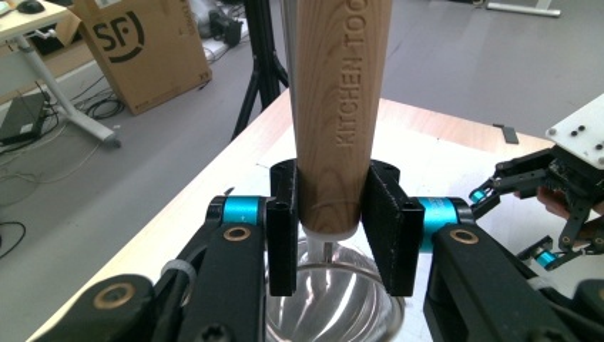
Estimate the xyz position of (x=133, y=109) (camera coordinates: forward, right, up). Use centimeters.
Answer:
(165.8, -90.4, 33.0)

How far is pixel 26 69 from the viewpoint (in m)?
1.397

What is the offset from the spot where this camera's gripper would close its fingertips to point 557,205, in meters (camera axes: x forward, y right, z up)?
(0.219, 0.268, -0.032)

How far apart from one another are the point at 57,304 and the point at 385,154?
1.136m

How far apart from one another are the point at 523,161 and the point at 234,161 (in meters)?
0.417

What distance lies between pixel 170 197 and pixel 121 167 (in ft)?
1.112

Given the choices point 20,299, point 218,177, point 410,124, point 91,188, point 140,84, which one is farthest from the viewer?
point 140,84

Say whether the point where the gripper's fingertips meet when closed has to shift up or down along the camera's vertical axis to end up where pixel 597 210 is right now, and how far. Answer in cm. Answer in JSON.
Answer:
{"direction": "down", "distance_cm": 3.0}

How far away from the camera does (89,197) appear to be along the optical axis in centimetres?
129.6

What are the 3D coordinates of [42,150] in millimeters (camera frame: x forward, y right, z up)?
(1523, -1288, 98)

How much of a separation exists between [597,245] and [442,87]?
5.552 feet

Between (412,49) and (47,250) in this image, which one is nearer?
(47,250)

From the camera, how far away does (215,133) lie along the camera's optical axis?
1.558 metres

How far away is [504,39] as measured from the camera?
2.157 meters

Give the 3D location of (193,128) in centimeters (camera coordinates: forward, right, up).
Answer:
(158.8, -55.4, 21.2)

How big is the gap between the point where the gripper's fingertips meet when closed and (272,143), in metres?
0.465

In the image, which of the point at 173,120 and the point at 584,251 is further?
the point at 173,120

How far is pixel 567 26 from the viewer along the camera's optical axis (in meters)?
2.248

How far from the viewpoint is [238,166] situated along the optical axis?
53.4 cm

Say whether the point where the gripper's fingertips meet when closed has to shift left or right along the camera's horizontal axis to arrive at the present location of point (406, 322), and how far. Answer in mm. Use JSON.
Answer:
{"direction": "right", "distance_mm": 107}

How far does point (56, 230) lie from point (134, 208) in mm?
294

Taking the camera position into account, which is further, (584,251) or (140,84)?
(140,84)

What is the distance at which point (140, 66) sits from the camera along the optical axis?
1.570 metres

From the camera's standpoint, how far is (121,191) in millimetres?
1308

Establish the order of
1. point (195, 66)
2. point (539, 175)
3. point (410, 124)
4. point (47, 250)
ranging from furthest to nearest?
point (195, 66)
point (47, 250)
point (410, 124)
point (539, 175)

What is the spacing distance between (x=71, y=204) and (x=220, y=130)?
0.710m

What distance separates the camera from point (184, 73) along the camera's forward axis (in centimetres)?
175.8
